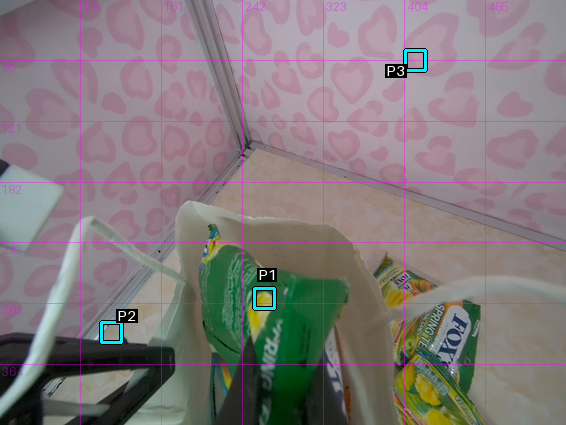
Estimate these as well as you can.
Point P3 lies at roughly 35 centimeters from the camera.
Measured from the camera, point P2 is 43 centimeters away.
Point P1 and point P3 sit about 41 centimeters from each other.
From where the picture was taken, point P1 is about 8 centimeters away.
